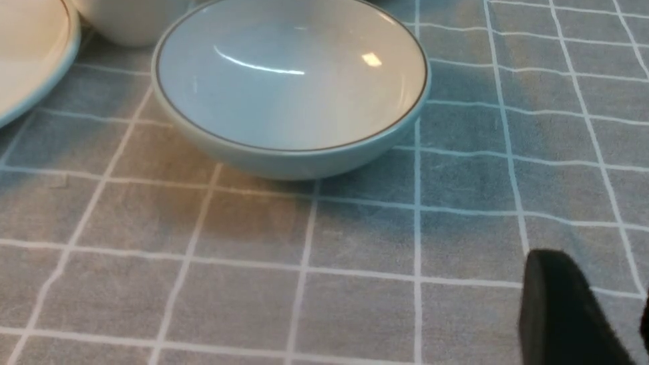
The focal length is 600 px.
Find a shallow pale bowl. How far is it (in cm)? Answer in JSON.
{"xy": [292, 69], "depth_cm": 33.0}
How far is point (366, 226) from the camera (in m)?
0.269
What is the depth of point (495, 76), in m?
0.357
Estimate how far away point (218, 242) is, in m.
0.256
